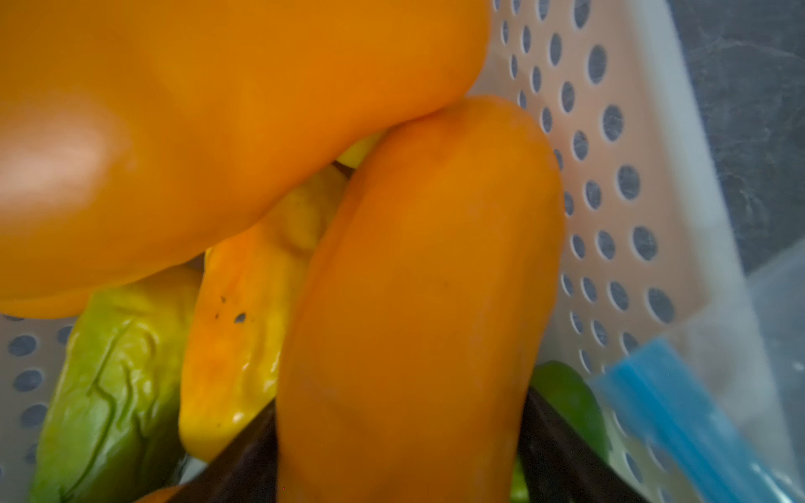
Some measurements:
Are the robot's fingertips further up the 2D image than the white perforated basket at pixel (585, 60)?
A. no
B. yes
A
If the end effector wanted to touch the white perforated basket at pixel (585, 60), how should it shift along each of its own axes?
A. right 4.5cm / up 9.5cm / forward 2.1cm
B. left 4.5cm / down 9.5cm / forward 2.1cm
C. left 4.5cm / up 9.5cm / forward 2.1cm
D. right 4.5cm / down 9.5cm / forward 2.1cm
A
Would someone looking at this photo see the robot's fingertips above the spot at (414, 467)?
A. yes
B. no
A
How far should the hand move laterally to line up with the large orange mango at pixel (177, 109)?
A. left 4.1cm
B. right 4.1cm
A
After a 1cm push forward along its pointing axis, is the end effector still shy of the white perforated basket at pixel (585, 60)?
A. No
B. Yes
B
